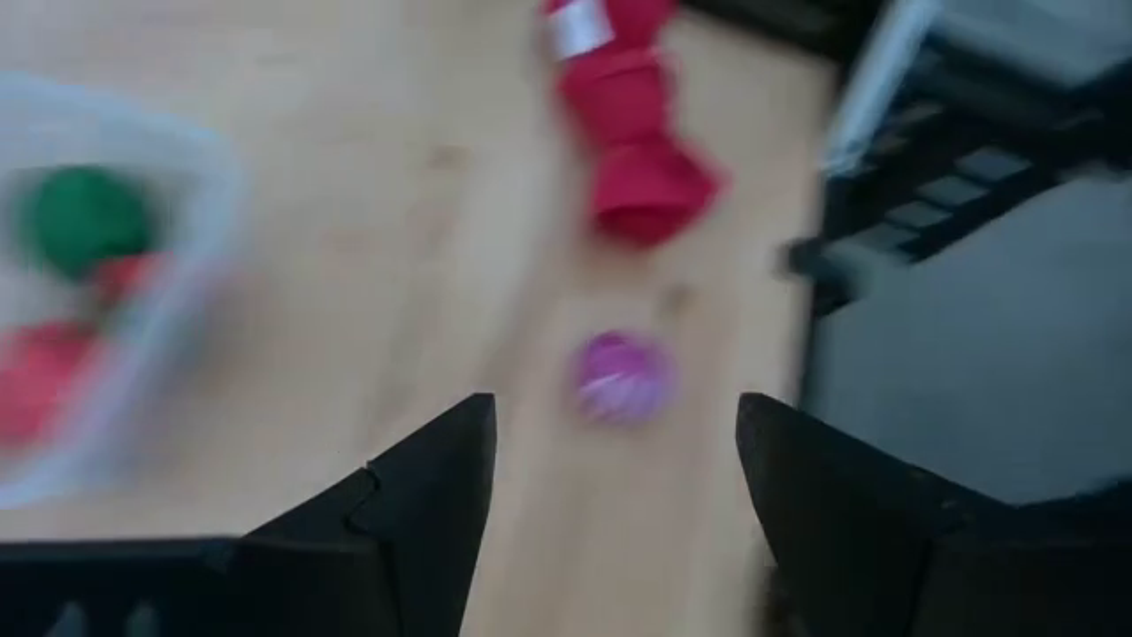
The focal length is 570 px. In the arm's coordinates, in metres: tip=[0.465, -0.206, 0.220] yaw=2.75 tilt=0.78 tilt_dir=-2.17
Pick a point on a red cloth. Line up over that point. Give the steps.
Red cloth: pixel (655, 183)
Where the gripper would land: (508, 516)
Offset right in the picture ≈ 0.075 m
Offset up in the picture ≈ 0.190 m
Picture right, in the arm's axes = (cos(yaw), sin(yaw)) = (cos(2.75), sin(2.75)) = (-0.924, 0.382)
Picture up, in the arm's axes = (-sin(yaw), cos(yaw)) = (-0.382, -0.924)
Move = offset right · picture right + offset up · picture up = 0.075 · (-0.924, 0.382) + 0.190 · (-0.382, -0.924) = (-0.142, -0.147) m
Goal = tip + move = (0.465, -0.206) + (-0.142, -0.147) = (0.323, -0.353) m
Distance to move = √((-0.142)² + (-0.147)²) = 0.204 m
Already lined up (within 0.02 m)? 0.204 ≥ 0.02, so no
